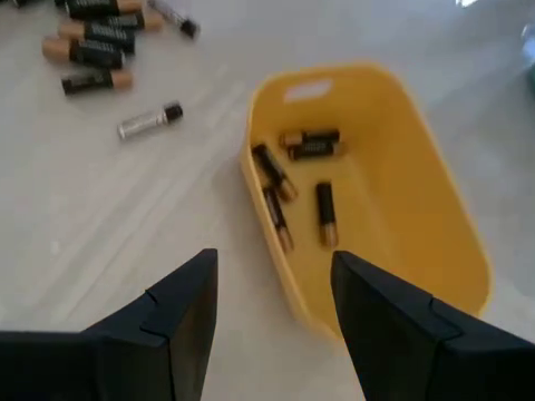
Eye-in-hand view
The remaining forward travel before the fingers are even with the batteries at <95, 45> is 15.4 centimeters.
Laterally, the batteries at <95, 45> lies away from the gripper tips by 9.8 centimeters left.
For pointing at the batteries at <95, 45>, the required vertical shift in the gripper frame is up.
